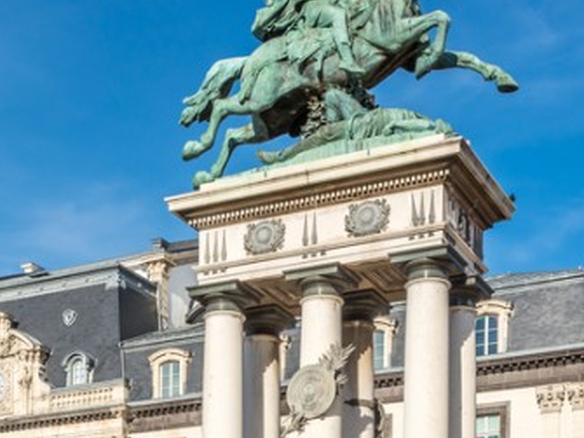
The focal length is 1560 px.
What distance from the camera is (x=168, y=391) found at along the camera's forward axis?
64.0 metres

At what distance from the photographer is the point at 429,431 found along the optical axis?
20066 millimetres

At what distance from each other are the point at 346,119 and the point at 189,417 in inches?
1658

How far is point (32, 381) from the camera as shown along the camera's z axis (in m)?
67.1

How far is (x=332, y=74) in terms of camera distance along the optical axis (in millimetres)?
22693

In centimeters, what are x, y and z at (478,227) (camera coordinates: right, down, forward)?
(266, 13, 2266)

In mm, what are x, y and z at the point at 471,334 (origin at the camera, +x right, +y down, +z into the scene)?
(2477, 1596, 21805)

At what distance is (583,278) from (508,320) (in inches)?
125

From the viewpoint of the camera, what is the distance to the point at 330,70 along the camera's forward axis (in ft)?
74.5

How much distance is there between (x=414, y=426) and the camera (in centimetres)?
2013

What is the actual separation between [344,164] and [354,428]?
3.80 meters

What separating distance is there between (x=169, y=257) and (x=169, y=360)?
8.16 m

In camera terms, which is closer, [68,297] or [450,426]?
[450,426]

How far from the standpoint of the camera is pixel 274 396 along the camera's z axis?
2259 centimetres

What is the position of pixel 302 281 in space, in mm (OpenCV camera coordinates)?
(143, 864, 21569)

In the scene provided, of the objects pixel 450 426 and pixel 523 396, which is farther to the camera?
pixel 523 396

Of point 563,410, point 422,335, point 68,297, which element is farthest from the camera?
point 68,297

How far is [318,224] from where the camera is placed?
21.8 metres

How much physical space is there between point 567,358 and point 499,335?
10.1ft

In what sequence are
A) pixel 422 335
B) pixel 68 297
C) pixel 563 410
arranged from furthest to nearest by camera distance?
pixel 68 297
pixel 563 410
pixel 422 335

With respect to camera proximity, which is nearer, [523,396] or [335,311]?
[335,311]

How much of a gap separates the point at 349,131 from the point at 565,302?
123 ft

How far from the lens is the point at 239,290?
22.0 metres
